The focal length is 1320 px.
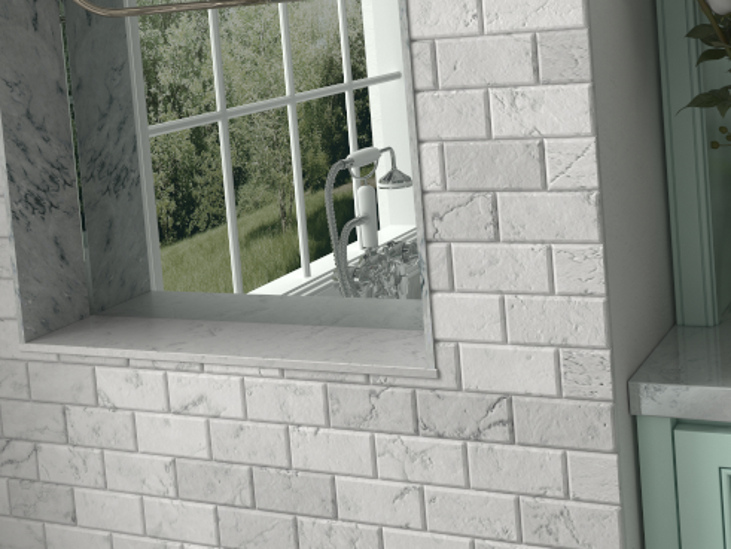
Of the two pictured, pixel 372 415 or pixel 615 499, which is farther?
pixel 372 415

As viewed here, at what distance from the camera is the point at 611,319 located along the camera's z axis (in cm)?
171

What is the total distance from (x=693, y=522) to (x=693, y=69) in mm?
629

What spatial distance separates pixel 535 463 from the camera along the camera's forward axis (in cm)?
178

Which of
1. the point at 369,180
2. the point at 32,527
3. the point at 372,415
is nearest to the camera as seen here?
the point at 372,415

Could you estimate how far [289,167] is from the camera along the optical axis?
2.04 metres

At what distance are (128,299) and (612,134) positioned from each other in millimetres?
895

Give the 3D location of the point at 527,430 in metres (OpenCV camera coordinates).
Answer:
(0.21, 0.20, 1.78)

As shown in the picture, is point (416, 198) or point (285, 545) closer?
point (416, 198)

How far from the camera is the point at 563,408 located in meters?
1.75

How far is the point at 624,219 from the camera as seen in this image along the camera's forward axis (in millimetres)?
1783

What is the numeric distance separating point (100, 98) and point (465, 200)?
2.40 ft

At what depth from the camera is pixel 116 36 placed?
2.12 metres

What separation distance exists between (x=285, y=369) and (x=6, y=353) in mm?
509

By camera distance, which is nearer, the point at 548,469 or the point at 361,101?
the point at 548,469

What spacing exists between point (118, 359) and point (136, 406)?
77 mm

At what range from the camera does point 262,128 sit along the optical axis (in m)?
2.04

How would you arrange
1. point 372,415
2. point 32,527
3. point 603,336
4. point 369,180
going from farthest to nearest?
point 32,527, point 369,180, point 372,415, point 603,336

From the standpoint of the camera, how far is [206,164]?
2100mm

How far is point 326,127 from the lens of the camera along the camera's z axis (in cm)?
200

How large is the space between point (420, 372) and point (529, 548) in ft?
0.86

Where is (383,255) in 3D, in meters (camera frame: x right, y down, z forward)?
(0.03, -0.03, 2.01)

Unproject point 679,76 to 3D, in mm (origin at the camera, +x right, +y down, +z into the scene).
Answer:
(452, -288, 1949)
